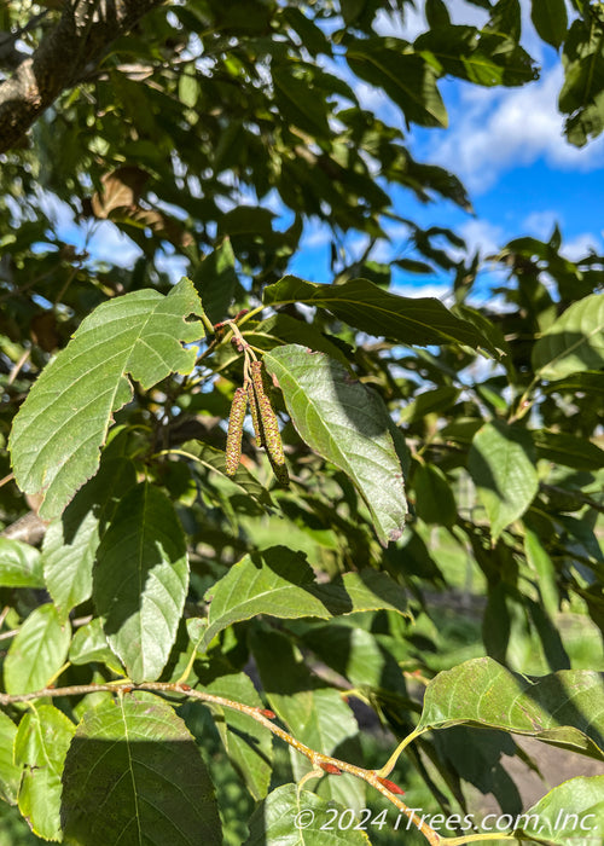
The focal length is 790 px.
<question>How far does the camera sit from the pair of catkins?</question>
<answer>9.5 inches.</answer>
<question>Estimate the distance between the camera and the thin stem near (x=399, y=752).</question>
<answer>9.1 inches.</answer>
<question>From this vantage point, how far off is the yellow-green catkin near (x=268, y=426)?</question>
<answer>9.3 inches.</answer>
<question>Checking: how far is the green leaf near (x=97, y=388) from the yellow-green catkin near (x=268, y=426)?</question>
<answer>2.0 inches.</answer>
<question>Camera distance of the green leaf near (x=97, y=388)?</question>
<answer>8.4 inches.</answer>
